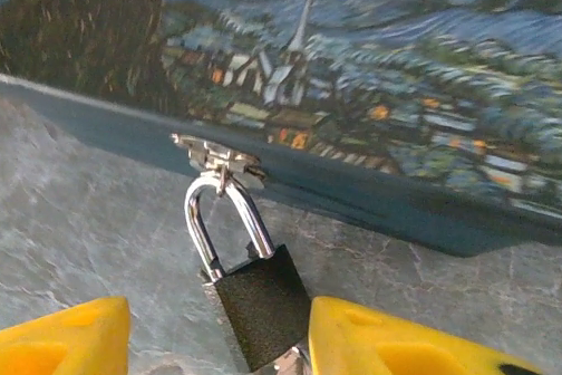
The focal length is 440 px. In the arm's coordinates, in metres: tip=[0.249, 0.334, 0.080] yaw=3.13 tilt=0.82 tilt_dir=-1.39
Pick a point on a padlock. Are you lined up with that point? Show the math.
Padlock: at (263, 299)
Going straight down, the gripper lands at: (247, 315)
Gap right in the picture ≈ 0.004 m
Gap up in the picture ≈ 0.004 m
Picture right, in the arm's axes = (cos(yaw), sin(yaw)) = (cos(3.13), sin(3.13)) = (-1.000, 0.012)
Picture up, in the arm's axes = (-sin(yaw), cos(yaw)) = (-0.012, -1.000)
Move = gap right · picture right + gap up · picture up = 0.004 · (-1.000, 0.012) + 0.004 · (-0.012, -1.000) = (-0.004, -0.004) m
New position = tip + move = (0.249, 0.334) + (-0.004, -0.004) = (0.245, 0.330) m
Distance to move = √((-0.004)² + (-0.004)²) = 0.006 m
Lined up (within 0.02 m)? 0.006 < 0.02, so yes
